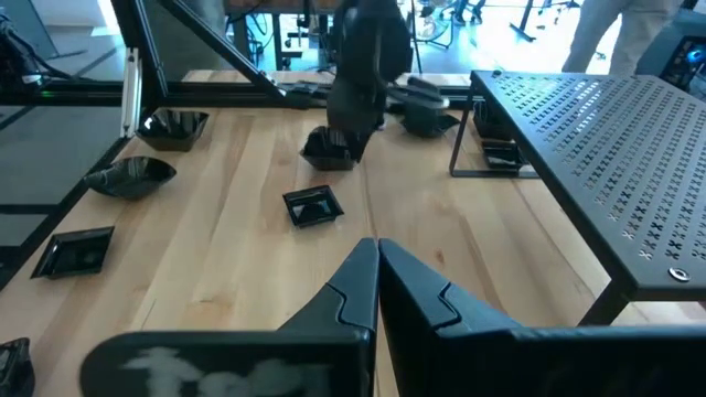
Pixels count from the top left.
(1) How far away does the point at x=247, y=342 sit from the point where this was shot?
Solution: I'd estimate 3.4 cm.
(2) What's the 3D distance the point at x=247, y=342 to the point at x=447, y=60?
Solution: roughly 358.4 cm
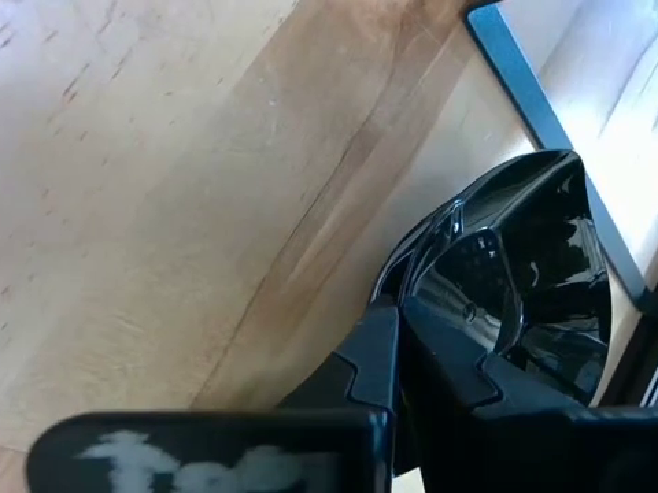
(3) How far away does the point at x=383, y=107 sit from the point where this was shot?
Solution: I'd estimate 13.8 cm.
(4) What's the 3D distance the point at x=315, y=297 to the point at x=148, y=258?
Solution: roughly 5.0 cm
